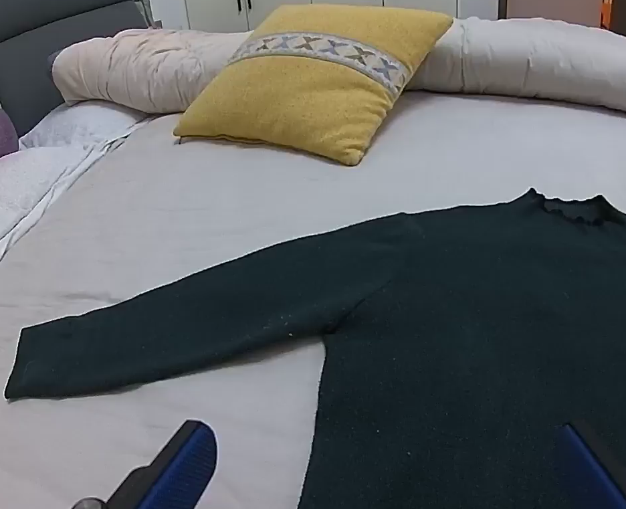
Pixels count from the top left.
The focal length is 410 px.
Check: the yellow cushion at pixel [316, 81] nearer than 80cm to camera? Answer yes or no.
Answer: Yes
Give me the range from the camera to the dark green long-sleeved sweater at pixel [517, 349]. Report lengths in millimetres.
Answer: Roughly 241mm
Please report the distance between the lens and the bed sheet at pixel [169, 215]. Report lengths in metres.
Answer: Roughly 0.488m
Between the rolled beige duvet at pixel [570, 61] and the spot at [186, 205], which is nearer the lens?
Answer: The spot at [186, 205]
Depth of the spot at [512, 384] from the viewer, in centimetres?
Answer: Roughly 22.3cm
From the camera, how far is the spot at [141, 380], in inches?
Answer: Roughly 11.3in
